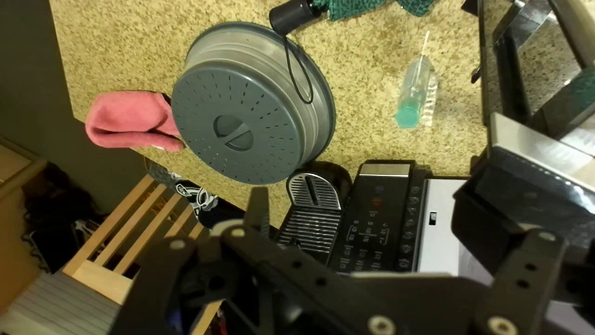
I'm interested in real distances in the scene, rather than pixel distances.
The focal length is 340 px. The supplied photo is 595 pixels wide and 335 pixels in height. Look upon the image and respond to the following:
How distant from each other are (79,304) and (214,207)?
368.4 centimetres

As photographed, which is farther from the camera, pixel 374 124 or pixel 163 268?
pixel 374 124

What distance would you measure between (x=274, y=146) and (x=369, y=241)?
18.6 cm

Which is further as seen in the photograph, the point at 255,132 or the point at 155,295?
the point at 255,132

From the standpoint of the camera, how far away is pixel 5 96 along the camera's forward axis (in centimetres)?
254.3

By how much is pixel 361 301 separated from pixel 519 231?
3.19 inches

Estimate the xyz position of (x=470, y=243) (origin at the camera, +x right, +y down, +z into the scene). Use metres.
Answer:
(0.073, 0.032, 0.145)

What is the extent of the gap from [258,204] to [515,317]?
0.304 ft

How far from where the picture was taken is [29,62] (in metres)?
2.173

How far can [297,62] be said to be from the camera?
458 mm

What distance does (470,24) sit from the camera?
375 millimetres

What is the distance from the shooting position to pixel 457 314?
83 mm

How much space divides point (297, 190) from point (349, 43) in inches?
9.84

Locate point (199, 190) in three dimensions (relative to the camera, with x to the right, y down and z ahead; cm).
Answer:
(-31.3, 6.8, 106.2)

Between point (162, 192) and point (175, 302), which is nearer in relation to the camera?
point (175, 302)

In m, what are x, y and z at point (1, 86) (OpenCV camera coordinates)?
(-2.156, -0.590, 2.471)

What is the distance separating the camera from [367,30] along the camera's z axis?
418 millimetres

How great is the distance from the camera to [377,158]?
544 mm

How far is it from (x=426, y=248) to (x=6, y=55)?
2848 mm

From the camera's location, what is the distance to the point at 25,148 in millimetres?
2999

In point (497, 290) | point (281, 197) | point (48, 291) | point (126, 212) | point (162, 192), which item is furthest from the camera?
point (48, 291)

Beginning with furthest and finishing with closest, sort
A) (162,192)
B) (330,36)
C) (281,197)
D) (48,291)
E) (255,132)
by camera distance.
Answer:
(48,291) > (162,192) > (281,197) > (255,132) > (330,36)

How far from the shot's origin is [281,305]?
0.325 ft
